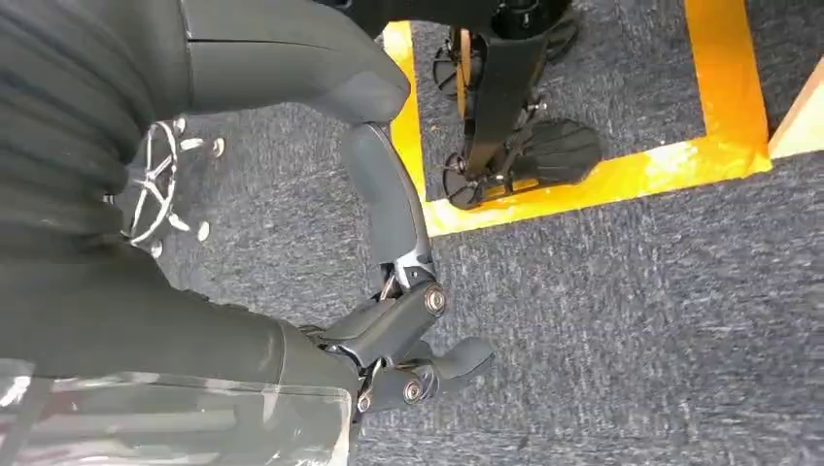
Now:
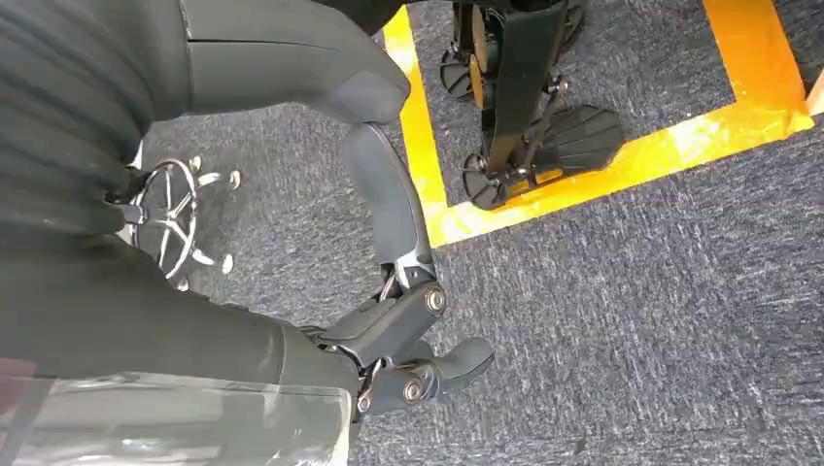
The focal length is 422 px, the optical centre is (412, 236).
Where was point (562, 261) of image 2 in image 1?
[527, 268]
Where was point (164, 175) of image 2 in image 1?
[146, 133]
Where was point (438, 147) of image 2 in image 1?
[423, 141]
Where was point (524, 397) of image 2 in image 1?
[477, 392]
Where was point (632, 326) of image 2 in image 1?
[584, 336]
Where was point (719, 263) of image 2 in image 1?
[670, 287]
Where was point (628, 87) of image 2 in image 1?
[610, 108]
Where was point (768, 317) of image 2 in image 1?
[705, 342]
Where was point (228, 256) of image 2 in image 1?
[205, 224]
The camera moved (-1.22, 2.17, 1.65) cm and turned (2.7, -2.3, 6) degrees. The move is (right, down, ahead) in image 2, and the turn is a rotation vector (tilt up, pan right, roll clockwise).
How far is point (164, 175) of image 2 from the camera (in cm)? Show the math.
Match in image 1: (146, 133)
Lens distortion: small
Without the rotation = (146, 133) rotated by (-2.7, 2.3, -6) degrees = (163, 182)
Parallax in y = 182 − 175 = 7 px, too small to triangulate
Estimated depth ≈ 128.4 cm
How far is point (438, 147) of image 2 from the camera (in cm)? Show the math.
Match in image 1: (423, 141)
Lens distortion: small
Without the rotation = (423, 141) rotated by (-2.7, 2.3, -6) degrees = (431, 160)
Parallax in y = 160 − 147 = 13 px
Pixels from centre = 160 − 236 = -76 px
Depth = (focal length × move down − pixels from centre × move ahead) / parallax = (422 × 2.17 − (-76) × 1.65) / 13 = (915.74 − (-125.4)) / 13 = 1041.14 / 13 = 80.1 cm
